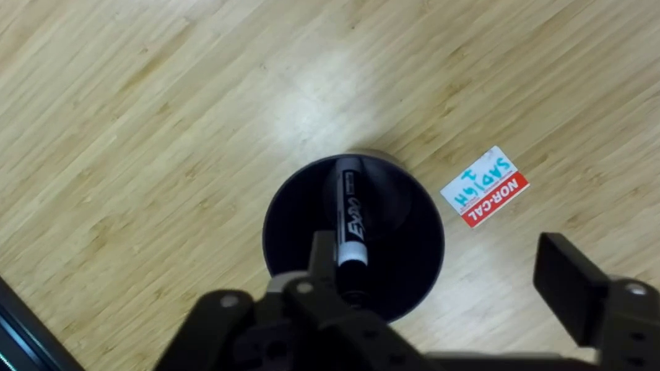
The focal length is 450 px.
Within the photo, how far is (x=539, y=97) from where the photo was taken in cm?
30.0

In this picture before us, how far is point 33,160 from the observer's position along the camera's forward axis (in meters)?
0.36

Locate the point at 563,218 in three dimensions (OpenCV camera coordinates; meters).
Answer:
(0.168, 0.024, 0.317)

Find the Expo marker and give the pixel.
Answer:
(350,213)

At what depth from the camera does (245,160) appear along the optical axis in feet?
1.11

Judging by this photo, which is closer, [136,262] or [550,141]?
[550,141]

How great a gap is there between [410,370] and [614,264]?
30.7cm

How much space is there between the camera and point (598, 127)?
0.984 feet

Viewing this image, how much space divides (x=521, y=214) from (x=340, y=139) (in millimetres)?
141

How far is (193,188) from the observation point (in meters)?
0.35

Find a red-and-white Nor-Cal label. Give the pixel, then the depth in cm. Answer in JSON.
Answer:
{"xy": [486, 186], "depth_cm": 31.9}

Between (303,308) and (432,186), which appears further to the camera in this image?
(432,186)

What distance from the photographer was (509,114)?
30.6 centimetres

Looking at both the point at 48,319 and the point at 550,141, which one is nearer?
the point at 550,141

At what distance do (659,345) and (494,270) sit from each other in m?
0.25

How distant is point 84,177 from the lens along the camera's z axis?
1.177ft

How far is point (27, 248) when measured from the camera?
37.8 cm

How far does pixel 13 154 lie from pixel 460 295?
358 mm

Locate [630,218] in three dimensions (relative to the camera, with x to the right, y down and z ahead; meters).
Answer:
(0.214, 0.023, 0.310)
